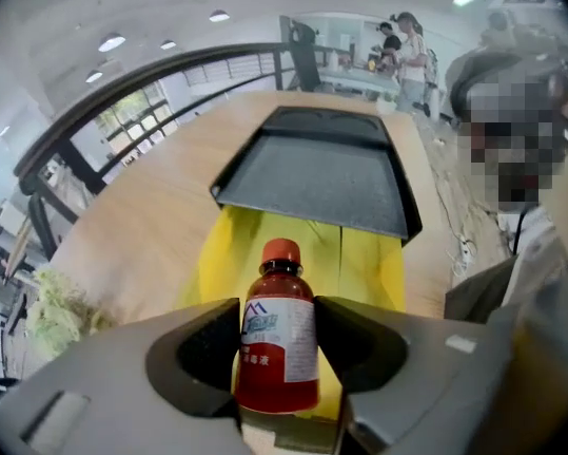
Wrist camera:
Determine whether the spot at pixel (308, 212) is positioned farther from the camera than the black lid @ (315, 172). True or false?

false

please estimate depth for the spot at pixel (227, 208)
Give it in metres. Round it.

0.18 m, roughly.

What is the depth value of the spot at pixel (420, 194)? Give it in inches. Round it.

9 in or so.

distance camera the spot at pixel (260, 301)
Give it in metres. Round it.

Roughly 0.08 m.

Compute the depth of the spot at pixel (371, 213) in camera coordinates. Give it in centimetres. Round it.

Its depth is about 14 cm.

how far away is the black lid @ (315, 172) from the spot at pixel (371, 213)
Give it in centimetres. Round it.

approx 8 cm

